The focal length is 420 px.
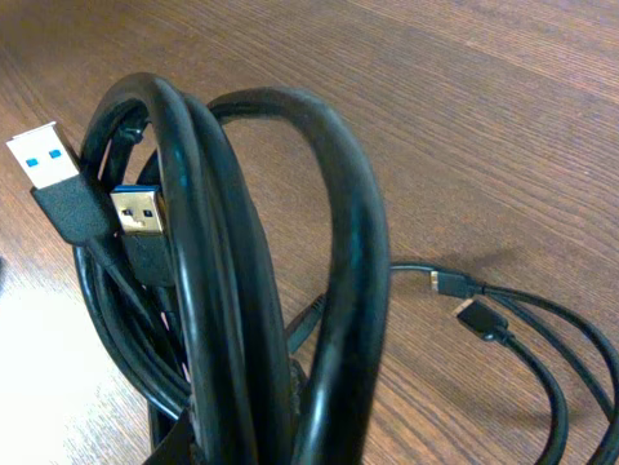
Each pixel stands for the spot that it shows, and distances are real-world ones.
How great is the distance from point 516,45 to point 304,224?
0.703 feet

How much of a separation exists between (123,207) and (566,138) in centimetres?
30.4

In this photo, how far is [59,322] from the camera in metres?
0.310

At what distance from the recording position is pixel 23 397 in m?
0.291

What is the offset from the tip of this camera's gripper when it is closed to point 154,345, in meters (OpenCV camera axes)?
(-0.037, 0.000, 0.028)

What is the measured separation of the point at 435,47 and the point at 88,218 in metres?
0.329

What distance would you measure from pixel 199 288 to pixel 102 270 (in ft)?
0.215

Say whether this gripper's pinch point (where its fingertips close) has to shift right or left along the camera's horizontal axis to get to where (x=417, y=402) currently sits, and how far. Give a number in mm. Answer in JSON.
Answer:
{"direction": "right", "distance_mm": 73}

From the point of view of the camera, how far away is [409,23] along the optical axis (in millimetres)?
364

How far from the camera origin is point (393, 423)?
0.251 metres

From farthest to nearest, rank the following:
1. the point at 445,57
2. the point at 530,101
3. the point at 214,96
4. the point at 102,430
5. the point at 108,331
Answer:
the point at 214,96
the point at 445,57
the point at 530,101
the point at 102,430
the point at 108,331

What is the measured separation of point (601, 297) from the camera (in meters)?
0.260

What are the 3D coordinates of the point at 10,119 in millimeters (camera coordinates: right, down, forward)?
(-315, -119, 408)

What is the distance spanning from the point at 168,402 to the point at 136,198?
6.2cm

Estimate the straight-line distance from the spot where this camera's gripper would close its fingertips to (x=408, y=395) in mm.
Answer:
185

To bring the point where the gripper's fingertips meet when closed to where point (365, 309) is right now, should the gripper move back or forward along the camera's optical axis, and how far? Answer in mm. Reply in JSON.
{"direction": "back", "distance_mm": 42}

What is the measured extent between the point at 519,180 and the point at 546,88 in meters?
0.079

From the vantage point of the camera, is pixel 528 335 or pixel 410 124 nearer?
pixel 528 335

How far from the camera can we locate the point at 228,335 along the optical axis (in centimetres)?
6.1

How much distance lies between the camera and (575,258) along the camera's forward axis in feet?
0.888

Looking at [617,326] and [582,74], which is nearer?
[617,326]

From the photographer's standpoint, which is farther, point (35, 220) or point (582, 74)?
point (35, 220)

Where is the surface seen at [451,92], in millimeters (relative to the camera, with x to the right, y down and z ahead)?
(107, -107, 331)

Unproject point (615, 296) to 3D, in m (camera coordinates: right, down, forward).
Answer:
(0.176, 0.037, 0.260)

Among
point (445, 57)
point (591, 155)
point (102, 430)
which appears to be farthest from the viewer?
point (445, 57)

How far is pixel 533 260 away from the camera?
0.274 meters

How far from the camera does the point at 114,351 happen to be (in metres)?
0.121
